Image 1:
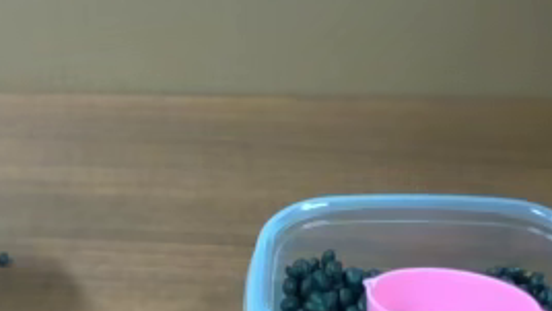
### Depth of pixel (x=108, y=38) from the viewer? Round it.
The distance from the camera to pixel (x=108, y=38) comes out to 0.62 metres.

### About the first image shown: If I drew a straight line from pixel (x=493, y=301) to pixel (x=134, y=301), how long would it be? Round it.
Between pixel (x=493, y=301) and pixel (x=134, y=301), the distance is 0.20 metres.

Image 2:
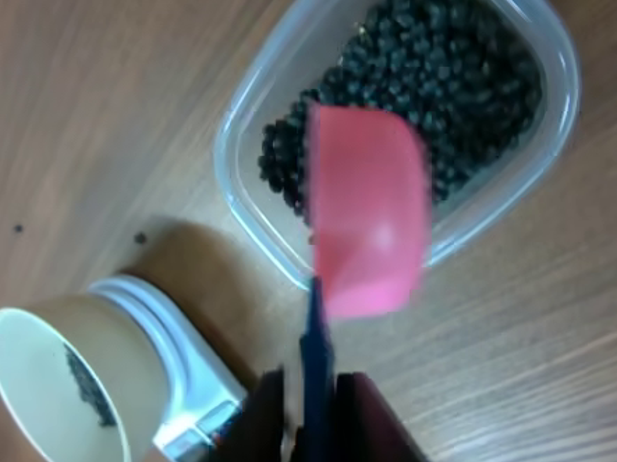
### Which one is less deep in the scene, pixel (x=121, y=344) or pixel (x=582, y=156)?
Checking pixel (x=121, y=344) against pixel (x=582, y=156), the one with less depth is pixel (x=582, y=156).

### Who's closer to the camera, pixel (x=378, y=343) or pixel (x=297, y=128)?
Of pixel (x=378, y=343) and pixel (x=297, y=128), the one in front from the camera's view is pixel (x=297, y=128).

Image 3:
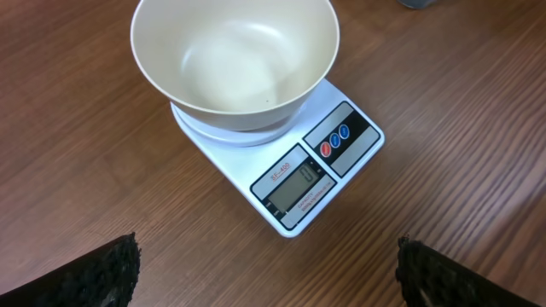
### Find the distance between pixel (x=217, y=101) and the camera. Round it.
The scene depth at pixel (x=217, y=101) is 0.27 metres.

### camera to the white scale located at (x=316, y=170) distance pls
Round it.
The white scale located at (x=316, y=170) appears at a camera distance of 0.27 metres.

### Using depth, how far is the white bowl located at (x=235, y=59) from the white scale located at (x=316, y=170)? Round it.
The direct distance between the white bowl located at (x=235, y=59) and the white scale located at (x=316, y=170) works out to 0.14 metres.

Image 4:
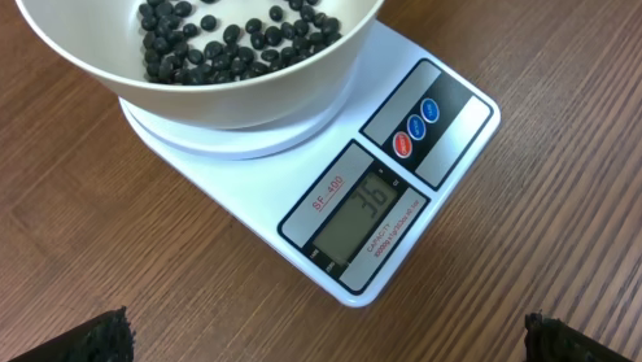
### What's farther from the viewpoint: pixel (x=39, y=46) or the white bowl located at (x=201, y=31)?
Of pixel (x=39, y=46) and the white bowl located at (x=201, y=31), the one sitting further away is pixel (x=39, y=46).

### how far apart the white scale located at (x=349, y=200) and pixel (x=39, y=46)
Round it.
The actual distance between the white scale located at (x=349, y=200) and pixel (x=39, y=46) is close to 0.24 metres.

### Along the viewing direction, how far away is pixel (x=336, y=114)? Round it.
The camera sees pixel (x=336, y=114) at a depth of 0.24 metres.

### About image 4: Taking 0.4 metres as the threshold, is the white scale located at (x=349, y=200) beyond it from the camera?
no

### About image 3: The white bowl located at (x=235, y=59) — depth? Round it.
Measured from the camera, the white bowl located at (x=235, y=59) is 0.29 metres away.

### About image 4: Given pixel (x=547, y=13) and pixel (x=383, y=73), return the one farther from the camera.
Between pixel (x=547, y=13) and pixel (x=383, y=73), the more distant from the lens is pixel (x=547, y=13).

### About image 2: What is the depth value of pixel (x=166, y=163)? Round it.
Seen from the camera, pixel (x=166, y=163) lies at a depth of 0.36 metres.

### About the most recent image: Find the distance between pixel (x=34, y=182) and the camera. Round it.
Pixel (x=34, y=182) sits 0.25 metres from the camera.

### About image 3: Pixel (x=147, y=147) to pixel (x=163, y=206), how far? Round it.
As the crow flies, pixel (x=147, y=147) to pixel (x=163, y=206) is 0.07 metres.

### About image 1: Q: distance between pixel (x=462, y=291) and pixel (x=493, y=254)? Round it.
A straight line from pixel (x=462, y=291) to pixel (x=493, y=254) would be 0.04 metres long.

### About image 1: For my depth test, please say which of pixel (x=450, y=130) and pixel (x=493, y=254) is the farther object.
Of the pair pixel (x=450, y=130) and pixel (x=493, y=254), the one farther out is pixel (x=450, y=130).

